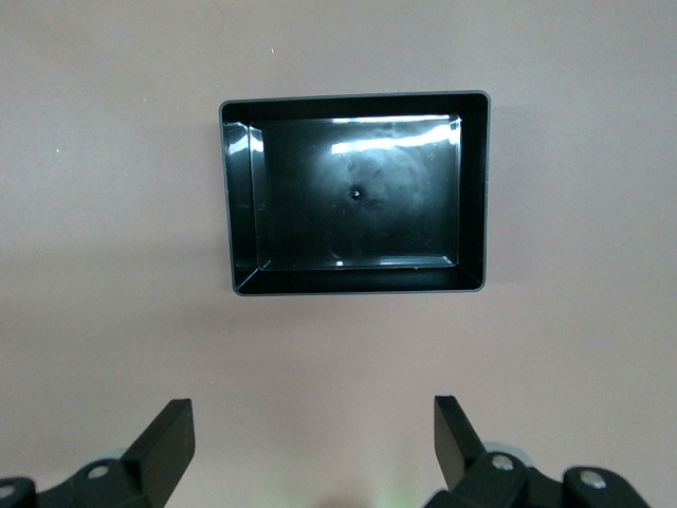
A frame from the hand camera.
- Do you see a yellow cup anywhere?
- no
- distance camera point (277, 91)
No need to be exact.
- I'd estimate 57 centimetres.
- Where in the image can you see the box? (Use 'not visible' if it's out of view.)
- (237, 191)
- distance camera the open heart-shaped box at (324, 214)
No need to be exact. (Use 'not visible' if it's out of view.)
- not visible
